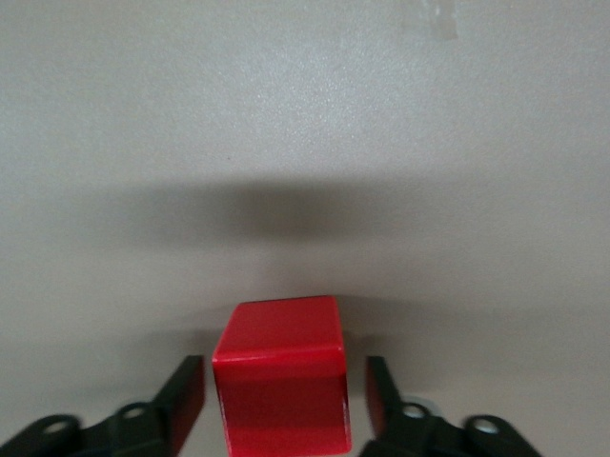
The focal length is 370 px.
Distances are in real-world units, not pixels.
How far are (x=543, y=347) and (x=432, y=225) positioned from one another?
85 millimetres

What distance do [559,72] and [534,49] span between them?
0.56 inches

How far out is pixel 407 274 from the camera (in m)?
0.169

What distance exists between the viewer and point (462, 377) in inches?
7.11

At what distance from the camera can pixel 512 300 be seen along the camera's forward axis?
0.563 ft

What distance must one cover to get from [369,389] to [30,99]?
0.182 metres

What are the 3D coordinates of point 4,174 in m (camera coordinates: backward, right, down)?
(-0.158, -0.131, -0.025)

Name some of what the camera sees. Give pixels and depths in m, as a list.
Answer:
- red block (282, 375): 0.126 m

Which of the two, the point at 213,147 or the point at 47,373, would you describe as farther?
the point at 47,373

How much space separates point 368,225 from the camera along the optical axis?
6.44 inches

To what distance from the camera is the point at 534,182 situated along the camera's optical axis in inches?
6.28

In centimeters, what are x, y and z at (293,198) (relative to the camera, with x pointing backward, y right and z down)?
(-16.1, -0.6, -1.5)

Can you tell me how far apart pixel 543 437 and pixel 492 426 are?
12.4 cm

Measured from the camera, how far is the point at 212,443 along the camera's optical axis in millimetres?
188

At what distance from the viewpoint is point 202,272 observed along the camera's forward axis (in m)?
0.168

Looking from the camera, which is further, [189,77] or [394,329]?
[394,329]

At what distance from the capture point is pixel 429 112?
0.153 metres
